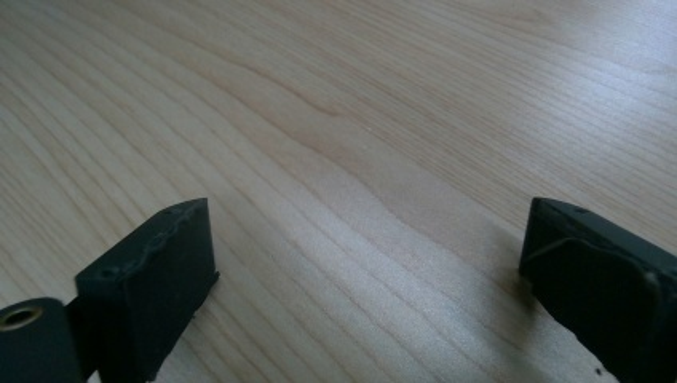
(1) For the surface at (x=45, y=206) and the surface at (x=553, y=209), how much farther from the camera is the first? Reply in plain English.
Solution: The front-to-back separation from the surface at (x=553, y=209) back to the surface at (x=45, y=206) is 4.7 centimeters.
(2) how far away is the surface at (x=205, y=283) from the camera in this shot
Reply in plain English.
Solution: Along the camera's viewing axis, the surface at (x=205, y=283) is 8.7 centimeters out.
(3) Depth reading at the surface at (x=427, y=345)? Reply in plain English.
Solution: Looking through the camera, the surface at (x=427, y=345) is about 9.7 centimeters away.
